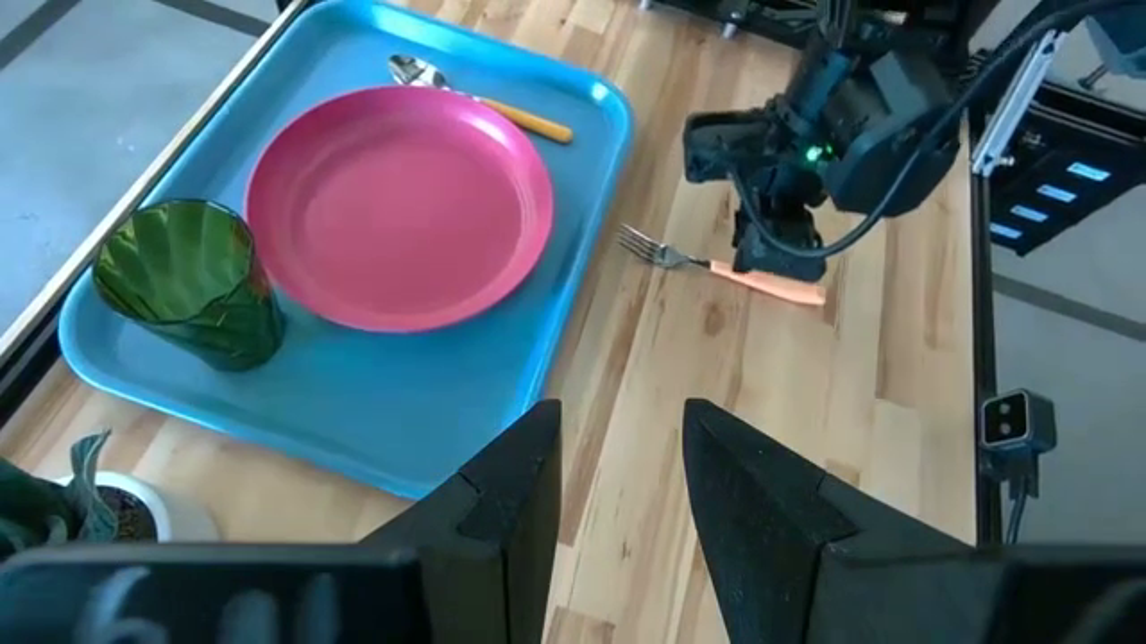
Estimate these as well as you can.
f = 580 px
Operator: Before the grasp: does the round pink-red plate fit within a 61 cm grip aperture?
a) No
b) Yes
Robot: b)
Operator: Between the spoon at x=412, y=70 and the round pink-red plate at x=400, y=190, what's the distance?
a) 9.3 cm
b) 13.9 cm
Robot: b)
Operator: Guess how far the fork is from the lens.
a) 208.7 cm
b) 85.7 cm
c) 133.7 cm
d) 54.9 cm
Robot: d)
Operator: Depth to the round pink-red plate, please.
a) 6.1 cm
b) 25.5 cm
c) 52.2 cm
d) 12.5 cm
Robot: c)
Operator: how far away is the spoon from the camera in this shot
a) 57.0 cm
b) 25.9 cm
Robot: a)
